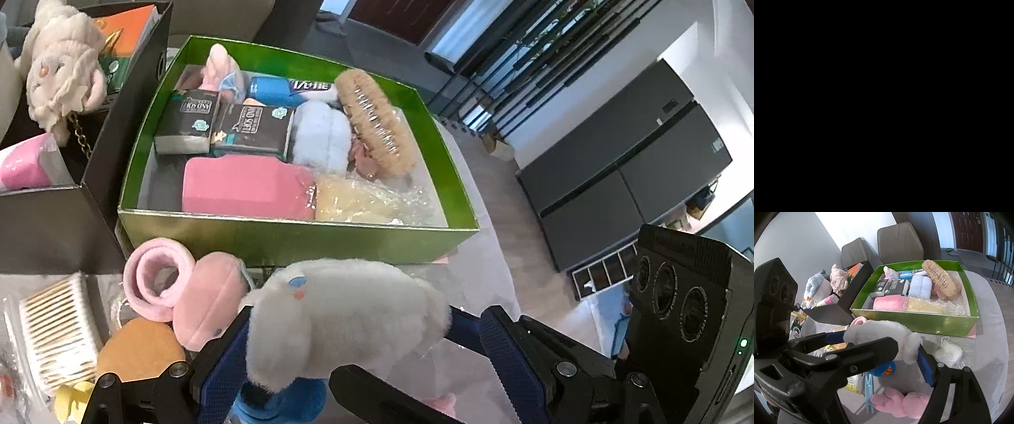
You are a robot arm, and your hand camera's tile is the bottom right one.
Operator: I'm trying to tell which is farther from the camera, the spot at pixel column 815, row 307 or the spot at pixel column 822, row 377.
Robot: The spot at pixel column 815, row 307
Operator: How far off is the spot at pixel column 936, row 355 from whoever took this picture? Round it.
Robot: 6 inches
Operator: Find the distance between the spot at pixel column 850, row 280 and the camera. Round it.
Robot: 10 inches
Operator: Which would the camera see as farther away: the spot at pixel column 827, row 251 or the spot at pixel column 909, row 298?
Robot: The spot at pixel column 827, row 251
